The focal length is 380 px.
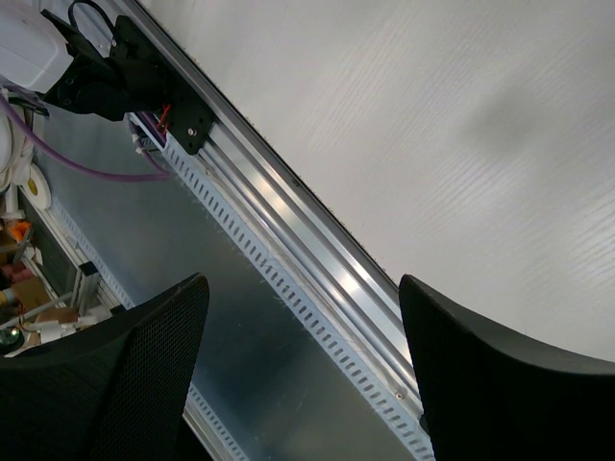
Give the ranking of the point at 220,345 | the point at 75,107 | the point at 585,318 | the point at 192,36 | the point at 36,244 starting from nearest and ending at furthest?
the point at 585,318
the point at 75,107
the point at 192,36
the point at 220,345
the point at 36,244

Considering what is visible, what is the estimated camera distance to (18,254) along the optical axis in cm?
348.4

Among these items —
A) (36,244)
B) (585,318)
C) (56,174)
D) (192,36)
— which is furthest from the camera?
(36,244)

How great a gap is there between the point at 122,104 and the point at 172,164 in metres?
0.12

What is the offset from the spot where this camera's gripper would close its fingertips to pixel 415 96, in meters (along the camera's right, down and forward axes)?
(0.092, -0.129, 0.162)

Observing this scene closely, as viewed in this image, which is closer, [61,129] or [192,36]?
[192,36]

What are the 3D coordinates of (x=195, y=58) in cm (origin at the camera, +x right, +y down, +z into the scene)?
(-13.3, -20.3, 44.0)

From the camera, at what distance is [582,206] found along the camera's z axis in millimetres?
269

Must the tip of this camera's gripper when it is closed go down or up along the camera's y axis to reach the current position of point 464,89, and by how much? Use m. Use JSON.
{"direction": "up", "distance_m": 0.127}

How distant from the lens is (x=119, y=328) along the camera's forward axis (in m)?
0.08

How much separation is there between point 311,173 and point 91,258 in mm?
600

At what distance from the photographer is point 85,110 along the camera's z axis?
1.291ft

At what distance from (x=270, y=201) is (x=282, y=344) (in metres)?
0.20

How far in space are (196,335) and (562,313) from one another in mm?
296

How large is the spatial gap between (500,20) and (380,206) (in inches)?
6.82

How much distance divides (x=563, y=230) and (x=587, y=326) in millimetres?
79

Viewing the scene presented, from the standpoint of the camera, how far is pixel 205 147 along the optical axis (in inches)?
18.78

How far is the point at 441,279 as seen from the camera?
0.35 metres

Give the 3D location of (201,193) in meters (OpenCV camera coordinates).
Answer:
(-0.145, -0.050, 0.507)

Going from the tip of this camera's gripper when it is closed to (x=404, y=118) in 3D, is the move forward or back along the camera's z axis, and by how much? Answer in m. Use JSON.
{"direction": "forward", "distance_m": 0.174}

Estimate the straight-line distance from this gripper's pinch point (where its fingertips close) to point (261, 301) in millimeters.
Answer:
370

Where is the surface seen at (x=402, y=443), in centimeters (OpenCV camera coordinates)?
(11.0, 25.1, 44.0)

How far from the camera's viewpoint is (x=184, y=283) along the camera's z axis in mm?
122

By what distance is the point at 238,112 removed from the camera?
0.44m

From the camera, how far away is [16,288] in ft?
11.23

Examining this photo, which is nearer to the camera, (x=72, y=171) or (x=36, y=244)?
(x=72, y=171)
